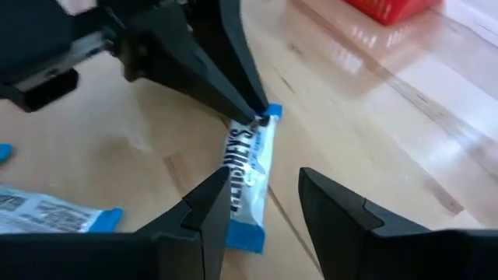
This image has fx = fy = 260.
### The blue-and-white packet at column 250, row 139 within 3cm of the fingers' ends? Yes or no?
no

